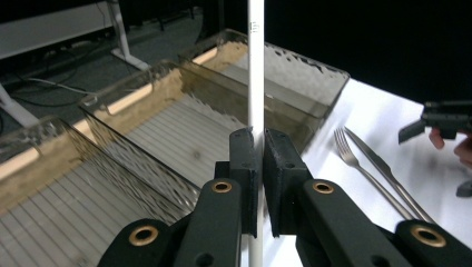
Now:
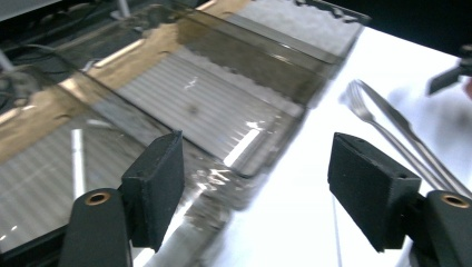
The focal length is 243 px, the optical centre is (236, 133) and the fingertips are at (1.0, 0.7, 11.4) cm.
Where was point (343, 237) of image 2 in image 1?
out of view
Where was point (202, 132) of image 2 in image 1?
[205, 177]
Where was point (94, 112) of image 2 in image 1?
[106, 157]
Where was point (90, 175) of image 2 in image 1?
[104, 217]
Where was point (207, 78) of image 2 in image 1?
[209, 125]
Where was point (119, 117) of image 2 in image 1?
[131, 162]
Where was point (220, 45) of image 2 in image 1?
[222, 95]
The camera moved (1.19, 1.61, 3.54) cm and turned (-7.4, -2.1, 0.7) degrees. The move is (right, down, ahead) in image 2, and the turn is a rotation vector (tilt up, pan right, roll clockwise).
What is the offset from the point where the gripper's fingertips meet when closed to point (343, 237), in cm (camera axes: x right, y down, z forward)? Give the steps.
Match in image 1: out of view, so can't triangulate
Depth ≈ 23.7 cm
Right of the camera ≈ 10.6 cm
Down from the camera ≈ 10.3 cm
Offset = (right, down, depth) - fingertips = (10.6, 10.3, 23.7) - (1.0, 0.7, 11.4) = (9.6, 9.6, 12.3) cm
If I closed now, would that point be between the fingertips? no
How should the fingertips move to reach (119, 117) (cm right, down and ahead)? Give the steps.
Match in image 1: (131, 162)
Lens distortion: small
Corrected for the turn = (131, 162) rotated by (7.4, 2.1, -0.7) degrees = (142, 131)
Disparity in x = 142 - 119 = 23 px
Pixels from centre = 142 - 236 = -94 px
Depth = (focal length · move right - pixels from centre · move ahead) / disparity = (243 · 1.19 - (-94) · 3.54) / 23 = (289.17 - (-332.76)) / 23 = 621.93 / 23 = 27.0 cm
Right of the camera = (x - centre x) · depth / focal length = (119 - 236) · 27.0 / 243 = -13.0 cm
Down from the camera = (y - centre y) · depth / focal length = (117 - 133) · 27.0 / 243 = -1.8 cm
Offset = (right, down, depth) - fingertips = (-13.0, -1.8, 27.0) - (1.0, 0.7, 11.4) = (-14.0, -2.5, 15.6) cm
If I closed now, would that point be between the fingertips? no
